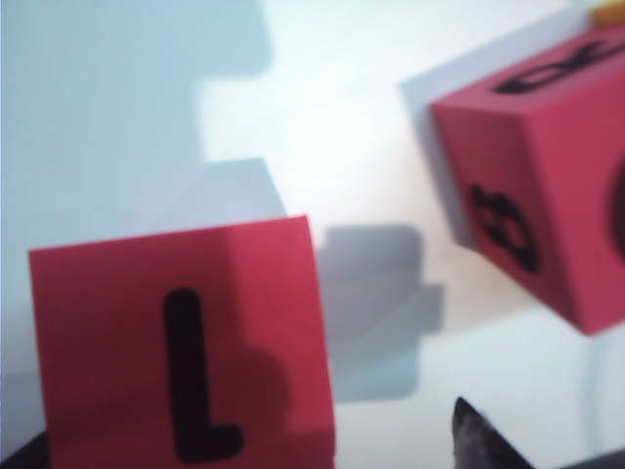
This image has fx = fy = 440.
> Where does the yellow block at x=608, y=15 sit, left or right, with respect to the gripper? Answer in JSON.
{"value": "right"}
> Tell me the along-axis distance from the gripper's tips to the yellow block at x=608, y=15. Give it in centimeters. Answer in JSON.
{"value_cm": 6.7}
